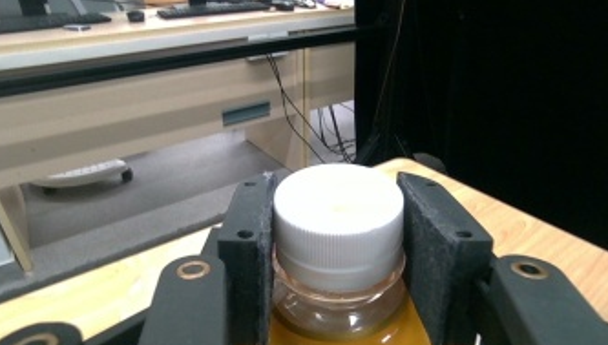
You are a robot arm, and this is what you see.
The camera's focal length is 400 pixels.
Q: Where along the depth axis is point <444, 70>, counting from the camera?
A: 1.583 meters
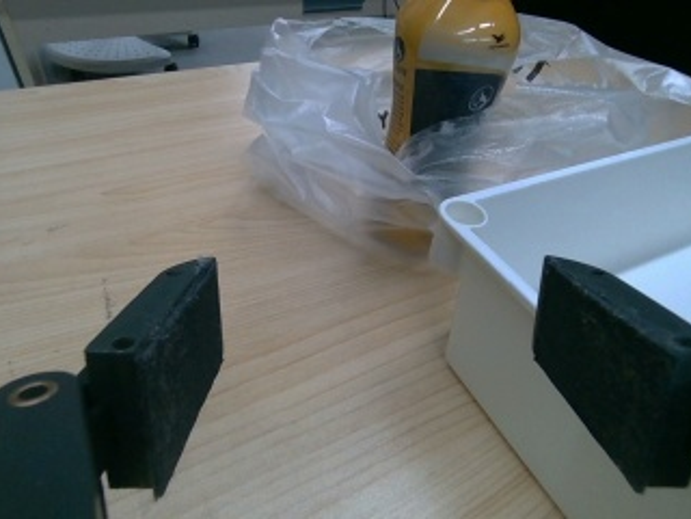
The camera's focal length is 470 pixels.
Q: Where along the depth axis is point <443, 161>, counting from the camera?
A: 0.203 meters
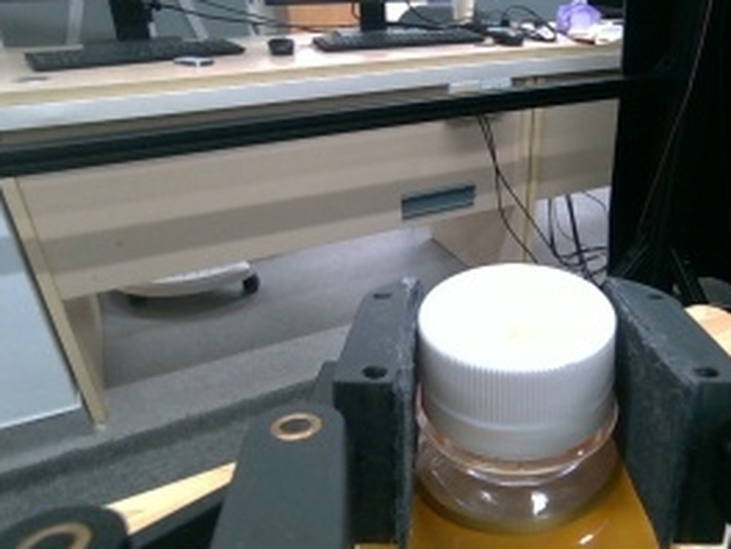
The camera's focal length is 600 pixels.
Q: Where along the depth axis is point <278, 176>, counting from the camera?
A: 1.392 meters
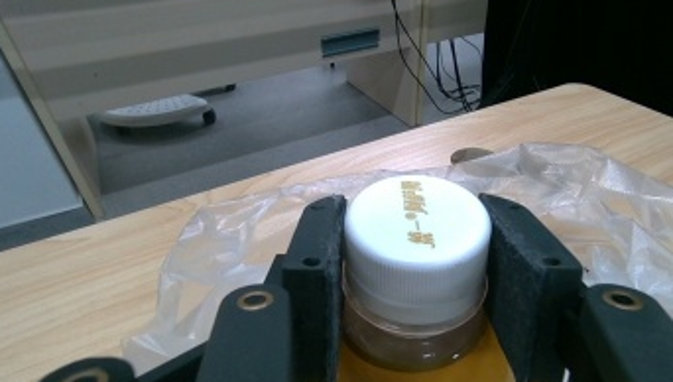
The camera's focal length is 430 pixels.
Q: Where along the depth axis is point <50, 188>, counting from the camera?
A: 1.244 meters
